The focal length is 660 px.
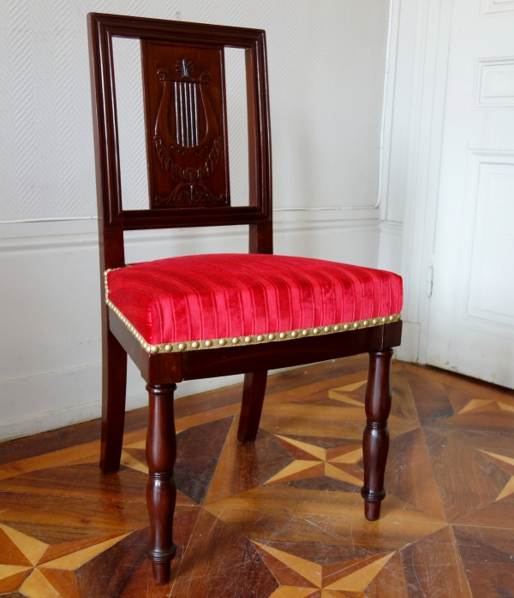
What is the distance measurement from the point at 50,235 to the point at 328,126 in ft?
3.36

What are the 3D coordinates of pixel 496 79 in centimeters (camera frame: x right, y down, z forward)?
(74, -68, 204)

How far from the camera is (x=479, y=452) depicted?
5.47 feet

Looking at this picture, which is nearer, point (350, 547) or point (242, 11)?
point (350, 547)

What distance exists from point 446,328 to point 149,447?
148 cm

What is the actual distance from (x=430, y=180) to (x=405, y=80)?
363 millimetres

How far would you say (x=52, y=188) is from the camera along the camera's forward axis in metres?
1.70

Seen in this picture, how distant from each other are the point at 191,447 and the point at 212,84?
34.6 inches

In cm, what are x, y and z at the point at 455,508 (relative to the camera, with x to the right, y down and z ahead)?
(42, 45, 140)

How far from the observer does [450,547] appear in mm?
1257

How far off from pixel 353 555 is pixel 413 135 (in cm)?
153

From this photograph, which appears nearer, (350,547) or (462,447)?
(350,547)

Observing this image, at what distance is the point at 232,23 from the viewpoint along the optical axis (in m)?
1.93

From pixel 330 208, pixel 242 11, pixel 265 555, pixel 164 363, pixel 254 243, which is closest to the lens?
pixel 164 363

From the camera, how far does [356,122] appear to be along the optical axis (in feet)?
7.58

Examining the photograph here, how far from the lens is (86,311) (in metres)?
1.81

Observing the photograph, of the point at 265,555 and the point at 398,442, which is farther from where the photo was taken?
the point at 398,442

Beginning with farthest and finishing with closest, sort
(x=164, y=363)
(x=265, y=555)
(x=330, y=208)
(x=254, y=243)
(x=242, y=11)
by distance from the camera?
1. (x=330, y=208)
2. (x=242, y=11)
3. (x=254, y=243)
4. (x=265, y=555)
5. (x=164, y=363)

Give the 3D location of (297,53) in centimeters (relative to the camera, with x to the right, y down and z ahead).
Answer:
(13, -78, 210)

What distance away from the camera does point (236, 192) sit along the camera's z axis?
2.03 metres

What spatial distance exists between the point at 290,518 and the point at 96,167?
0.81 meters

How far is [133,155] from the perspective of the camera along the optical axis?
5.96 feet

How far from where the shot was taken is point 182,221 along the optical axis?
1.42 meters
